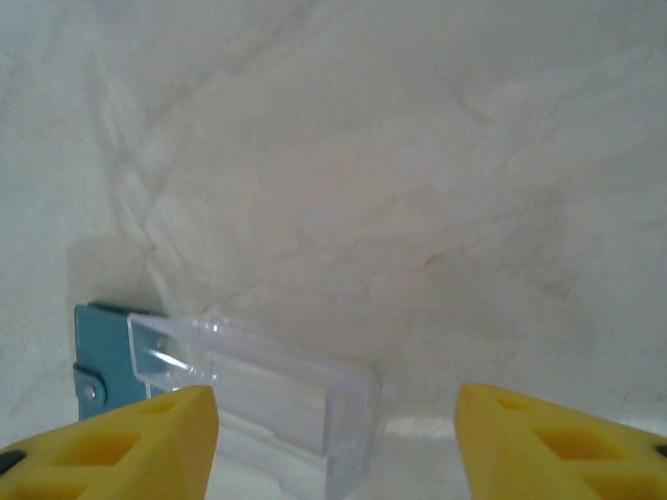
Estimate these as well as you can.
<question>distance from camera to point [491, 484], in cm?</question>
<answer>7.4 cm from the camera.</answer>
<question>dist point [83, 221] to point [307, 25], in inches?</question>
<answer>It's about 8.0 in.</answer>
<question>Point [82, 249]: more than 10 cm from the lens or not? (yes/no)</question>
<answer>yes</answer>
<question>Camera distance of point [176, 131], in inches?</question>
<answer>Looks like 9.6 in.</answer>
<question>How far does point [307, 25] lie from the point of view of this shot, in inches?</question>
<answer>8.0 in or so.</answer>
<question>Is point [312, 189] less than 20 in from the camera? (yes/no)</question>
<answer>yes</answer>
